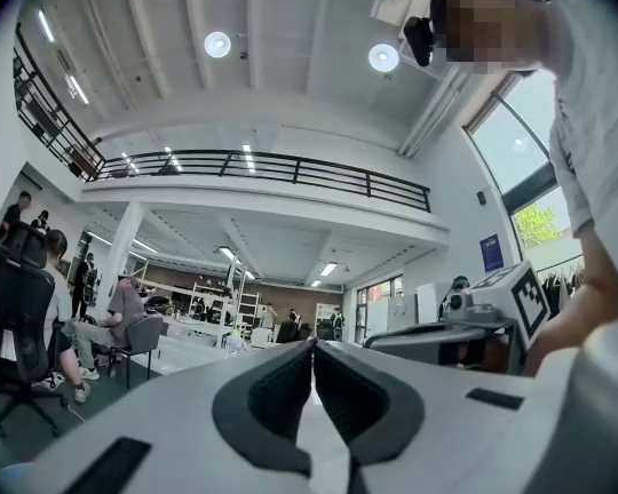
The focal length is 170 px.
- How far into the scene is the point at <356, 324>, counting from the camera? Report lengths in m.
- 5.61 meters
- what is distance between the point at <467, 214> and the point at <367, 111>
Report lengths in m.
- 3.32 meters
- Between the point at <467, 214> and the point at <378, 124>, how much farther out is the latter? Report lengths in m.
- 1.45 meters
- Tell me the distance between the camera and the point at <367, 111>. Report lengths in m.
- 3.52 meters
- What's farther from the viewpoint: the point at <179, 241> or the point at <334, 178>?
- the point at <179, 241>
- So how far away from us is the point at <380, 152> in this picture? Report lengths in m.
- 3.42 meters
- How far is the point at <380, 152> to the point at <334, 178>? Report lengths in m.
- 1.54 meters
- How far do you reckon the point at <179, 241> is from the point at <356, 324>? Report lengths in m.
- 6.21 meters
